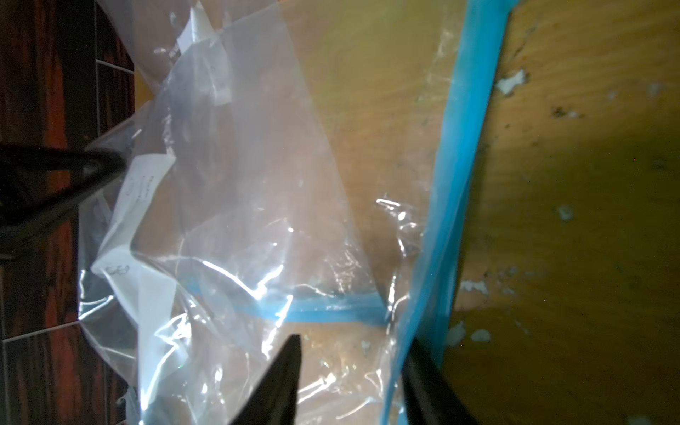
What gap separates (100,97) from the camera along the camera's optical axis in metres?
0.458

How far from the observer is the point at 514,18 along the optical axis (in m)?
0.074

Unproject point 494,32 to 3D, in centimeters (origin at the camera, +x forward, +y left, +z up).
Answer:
(7.7, -4.8, 5.4)

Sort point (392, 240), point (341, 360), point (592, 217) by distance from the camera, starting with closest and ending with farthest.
point (592, 217) → point (392, 240) → point (341, 360)

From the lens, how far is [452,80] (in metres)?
0.085

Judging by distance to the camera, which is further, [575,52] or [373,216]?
[373,216]

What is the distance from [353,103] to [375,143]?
0.074 ft

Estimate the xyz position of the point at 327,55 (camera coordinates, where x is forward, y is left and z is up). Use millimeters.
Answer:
(122, 8, 75)

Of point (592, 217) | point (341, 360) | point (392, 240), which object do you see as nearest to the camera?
point (592, 217)

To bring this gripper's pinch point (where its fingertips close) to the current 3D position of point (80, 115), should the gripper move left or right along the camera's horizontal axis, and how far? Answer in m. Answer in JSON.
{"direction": "left", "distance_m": 0.489}

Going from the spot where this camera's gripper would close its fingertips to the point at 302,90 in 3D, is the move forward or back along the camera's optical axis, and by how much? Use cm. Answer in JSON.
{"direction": "forward", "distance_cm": 4.1}

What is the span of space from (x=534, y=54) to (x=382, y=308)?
100 millimetres

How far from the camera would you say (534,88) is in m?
0.072

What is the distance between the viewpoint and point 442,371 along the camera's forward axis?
8.9 cm

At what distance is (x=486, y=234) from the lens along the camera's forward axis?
0.079 m

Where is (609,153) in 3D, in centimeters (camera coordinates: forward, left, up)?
(6.2, -7.0, 1.4)

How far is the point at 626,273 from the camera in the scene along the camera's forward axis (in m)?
0.060

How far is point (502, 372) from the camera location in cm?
7.6

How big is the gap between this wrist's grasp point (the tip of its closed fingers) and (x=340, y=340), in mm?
29

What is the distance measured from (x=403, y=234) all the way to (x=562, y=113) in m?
0.059

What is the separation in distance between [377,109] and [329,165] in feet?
0.114

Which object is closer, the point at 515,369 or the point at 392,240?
the point at 515,369

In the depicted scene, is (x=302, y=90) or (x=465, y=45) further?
(x=302, y=90)

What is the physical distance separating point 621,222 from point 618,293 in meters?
0.017

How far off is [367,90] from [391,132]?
0.023 m

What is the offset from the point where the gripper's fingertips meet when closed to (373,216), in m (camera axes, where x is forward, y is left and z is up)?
(0.011, -0.013, 0.048)

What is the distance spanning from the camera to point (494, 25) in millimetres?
77
